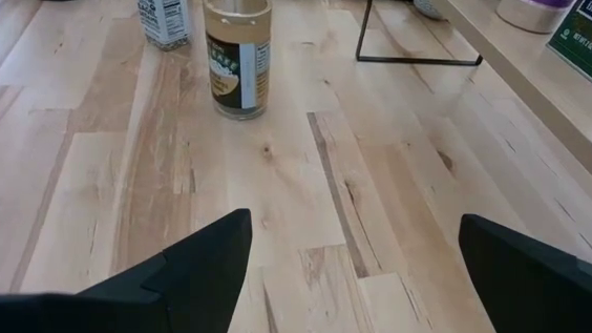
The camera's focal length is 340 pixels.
**Question:** to get to the tan-lidded jar near (x=238, y=53), which way does the gripper go and how far on each axis
**Answer:** left by 8.8 centimeters, up by 4.5 centimeters, forward by 21.9 centimeters

